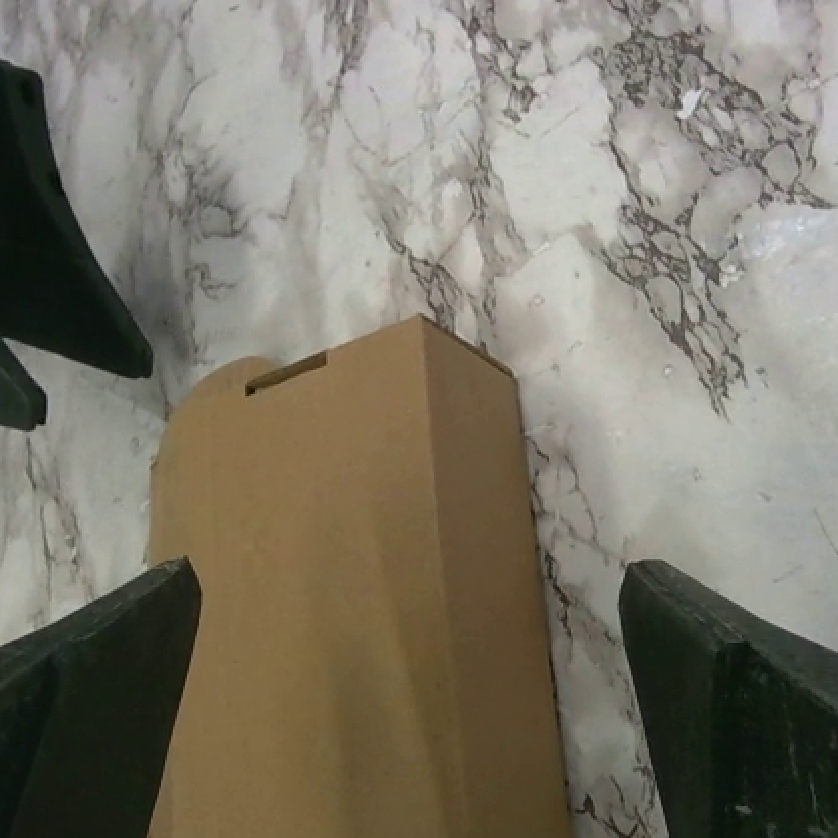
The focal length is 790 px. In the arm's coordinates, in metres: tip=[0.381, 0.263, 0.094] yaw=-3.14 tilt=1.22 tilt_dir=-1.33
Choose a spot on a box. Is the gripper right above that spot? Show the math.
Box: pixel (362, 800)
Going straight down, the gripper lands at: (572, 608)
Error right in the image ~ -0.030 m
Error up in the image ~ -0.044 m
Image right, in the arm's axes = (cos(yaw), sin(yaw)) = (cos(-3.14), sin(-3.14)) = (-1.000, -0.002)
Image up, in the arm's axes = (-sin(yaw), cos(yaw)) = (0.002, -1.000)
Move = error right * image right + error up * image up = -0.030 * (-1.000, -0.002) + (-0.044) * (0.002, -1.000) = (0.030, 0.044) m
Goal = tip + move = (0.381, 0.263) + (0.030, 0.044) = (0.411, 0.307) m
Length of the move = sqrt(0.030**2 + 0.044**2) = 0.053 m
Lined up (within 0.02 m)? 0.053 >= 0.02, so no
